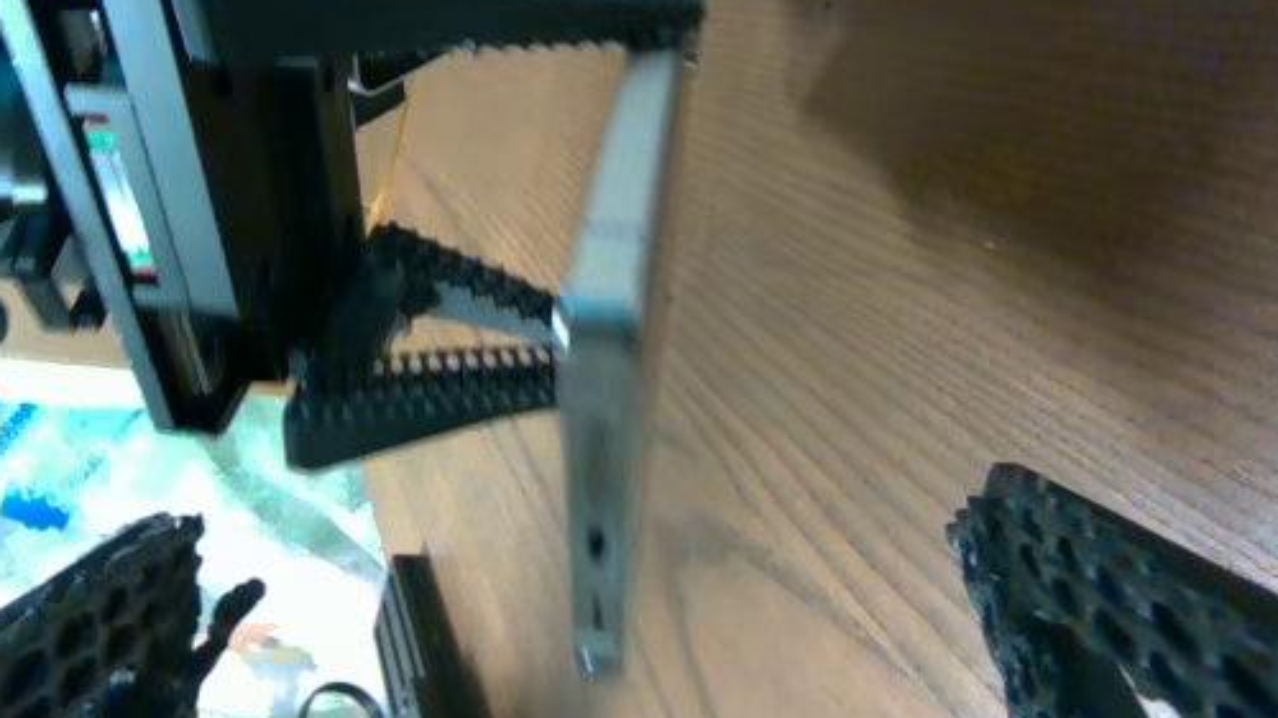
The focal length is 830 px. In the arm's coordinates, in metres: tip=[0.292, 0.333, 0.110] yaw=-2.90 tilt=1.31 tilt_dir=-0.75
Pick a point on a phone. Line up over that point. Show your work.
Phone: at (607, 484)
Where the gripper would land: (1184, 622)
Offset right in the image ≈ 0.002 m
Offset up in the image ≈ 0.010 m
Image right, in the arm's axes = (cos(yaw), sin(yaw)) = (cos(-2.90), sin(-2.90)) = (-0.971, -0.239)
Image up, in the arm's axes = (-sin(yaw), cos(yaw)) = (0.239, -0.971)
Move = offset right × image right + offset up × image up = 0.002 × (-0.971, -0.239) + 0.010 × (0.239, -0.971) = (0.000, -0.010) m
New position = tip + move = (0.292, 0.333) + (0.000, -0.010) = (0.292, 0.323) m
Length of the move = √(0.000² + (-0.010)²) = 0.010 m
Lined up before moving (within 0.02 m)? 0.010 < 0.02, so yes
